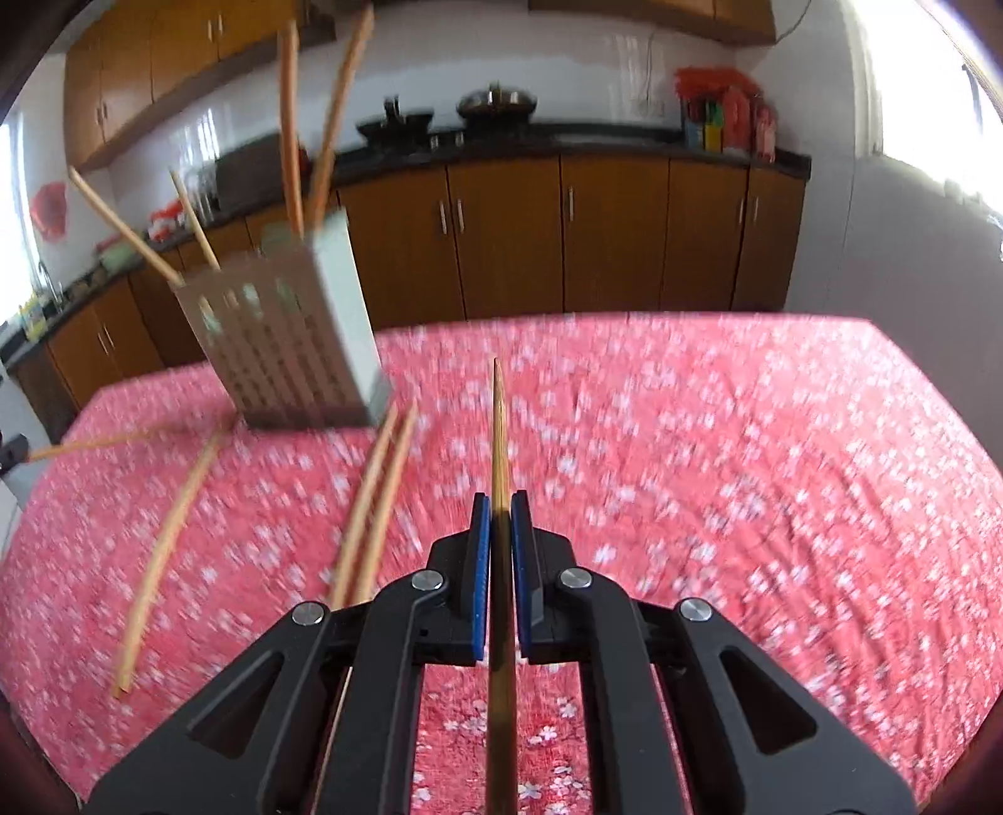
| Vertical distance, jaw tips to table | 7 centimetres. |
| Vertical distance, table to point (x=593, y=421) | 0 centimetres. |
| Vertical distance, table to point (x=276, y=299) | 11 centimetres. |
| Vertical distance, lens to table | 18 centimetres. |
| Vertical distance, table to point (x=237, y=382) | 5 centimetres. |
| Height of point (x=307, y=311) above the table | 10 centimetres. |
